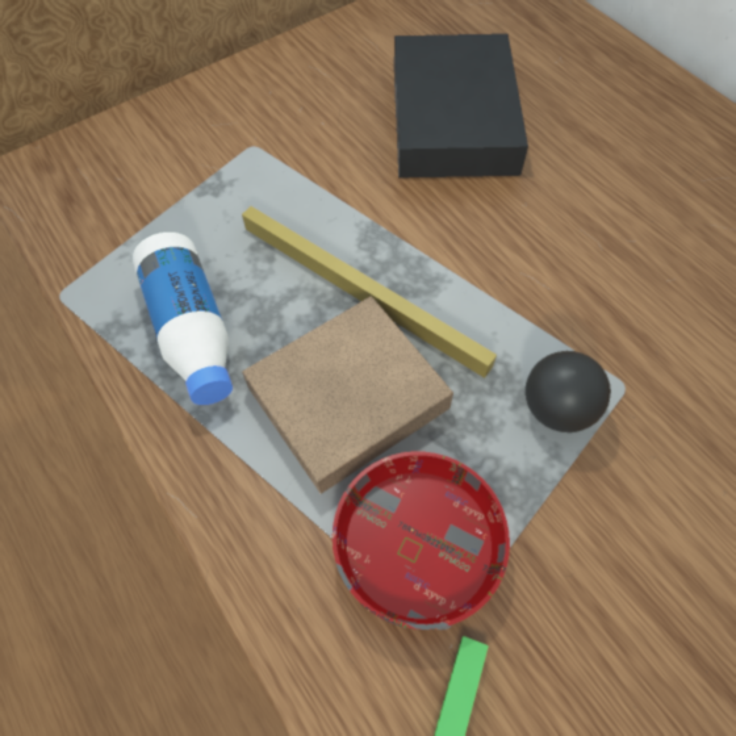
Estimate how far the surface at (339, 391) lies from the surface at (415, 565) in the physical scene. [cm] about 12.7 cm
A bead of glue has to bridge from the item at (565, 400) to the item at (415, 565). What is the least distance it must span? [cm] about 6.0 cm
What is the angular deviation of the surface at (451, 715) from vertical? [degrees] about 90°
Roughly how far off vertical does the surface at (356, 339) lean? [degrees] about 90°
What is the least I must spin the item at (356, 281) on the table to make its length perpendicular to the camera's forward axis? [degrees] about 37°
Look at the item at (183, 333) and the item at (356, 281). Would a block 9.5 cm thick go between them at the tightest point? no
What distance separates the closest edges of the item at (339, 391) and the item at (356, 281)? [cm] about 0.6 cm
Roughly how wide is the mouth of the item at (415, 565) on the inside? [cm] about 10.6 cm
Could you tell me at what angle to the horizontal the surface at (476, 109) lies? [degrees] about 0°
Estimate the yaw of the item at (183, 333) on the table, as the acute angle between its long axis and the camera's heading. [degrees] about 21°
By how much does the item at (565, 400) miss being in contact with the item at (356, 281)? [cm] about 2.8 cm
